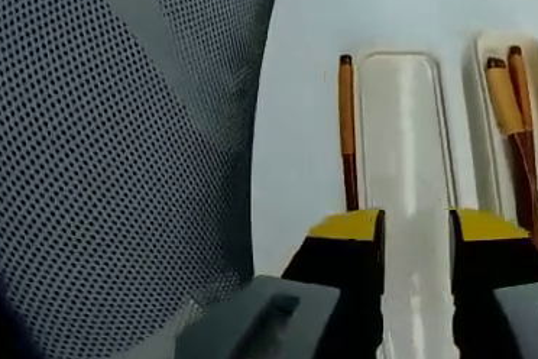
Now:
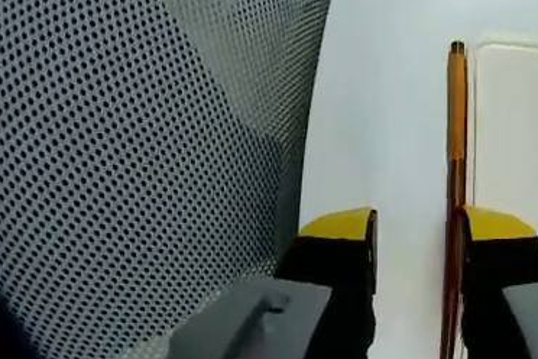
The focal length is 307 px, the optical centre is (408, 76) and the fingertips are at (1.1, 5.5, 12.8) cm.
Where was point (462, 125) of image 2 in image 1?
[350, 127]
